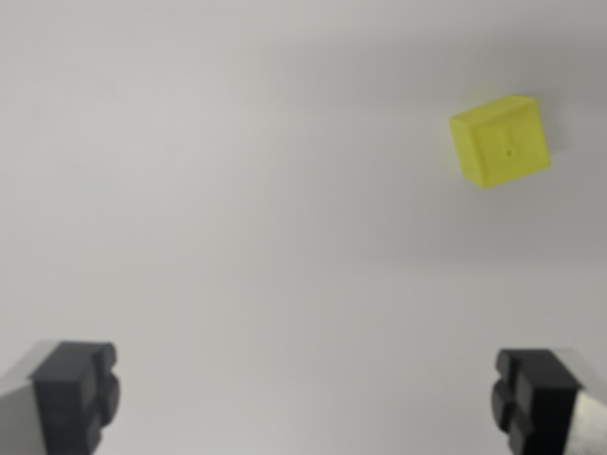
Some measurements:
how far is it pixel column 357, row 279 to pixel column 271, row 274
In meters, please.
0.082 metres
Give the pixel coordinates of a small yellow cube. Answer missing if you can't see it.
column 500, row 140
